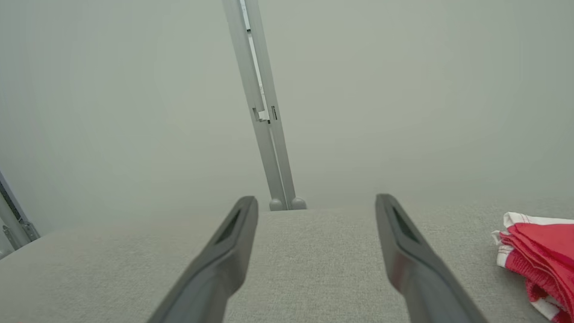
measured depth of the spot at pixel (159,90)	32.9 in.
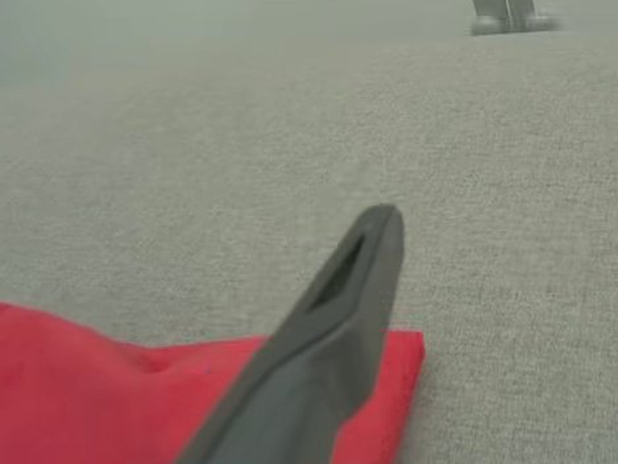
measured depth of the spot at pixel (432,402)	9.2 in.
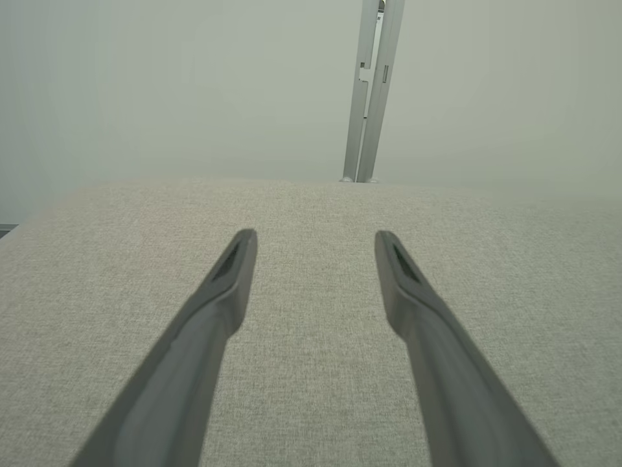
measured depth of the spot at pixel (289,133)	29.0 in.
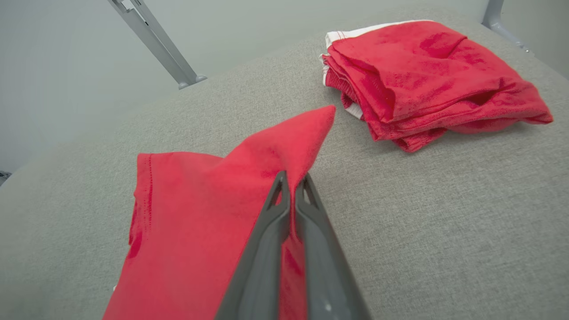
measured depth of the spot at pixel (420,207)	6.8 in.
